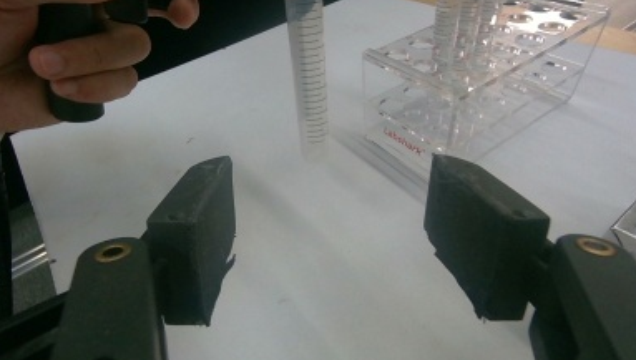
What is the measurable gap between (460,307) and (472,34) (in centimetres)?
18.5

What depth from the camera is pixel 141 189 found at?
0.277 meters

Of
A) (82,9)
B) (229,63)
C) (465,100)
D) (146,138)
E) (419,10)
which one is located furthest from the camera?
(419,10)

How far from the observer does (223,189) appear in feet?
0.305

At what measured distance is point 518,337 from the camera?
0.575ft

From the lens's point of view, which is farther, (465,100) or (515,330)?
(465,100)

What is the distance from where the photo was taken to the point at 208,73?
0.402m

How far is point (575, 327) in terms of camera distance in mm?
59

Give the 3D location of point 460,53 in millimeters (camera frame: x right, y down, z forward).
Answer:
(93, -82, 238)

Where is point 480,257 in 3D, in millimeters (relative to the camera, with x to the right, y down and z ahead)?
(36, 17, 81)

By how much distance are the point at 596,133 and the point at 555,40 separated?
0.280ft

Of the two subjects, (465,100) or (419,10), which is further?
(419,10)

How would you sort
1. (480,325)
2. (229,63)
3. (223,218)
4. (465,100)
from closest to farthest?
(223,218) → (480,325) → (465,100) → (229,63)

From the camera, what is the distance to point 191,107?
35.6 centimetres

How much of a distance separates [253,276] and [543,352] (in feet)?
0.548

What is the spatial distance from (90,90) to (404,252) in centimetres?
18.7

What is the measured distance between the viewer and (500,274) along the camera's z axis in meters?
0.077

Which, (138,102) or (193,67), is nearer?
(138,102)

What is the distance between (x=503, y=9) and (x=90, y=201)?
13.78 inches

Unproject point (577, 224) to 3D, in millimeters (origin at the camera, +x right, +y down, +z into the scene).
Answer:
(154, 27, 218)

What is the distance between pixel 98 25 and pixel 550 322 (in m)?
0.204

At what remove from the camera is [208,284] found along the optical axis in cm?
7.8

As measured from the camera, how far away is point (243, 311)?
198 mm
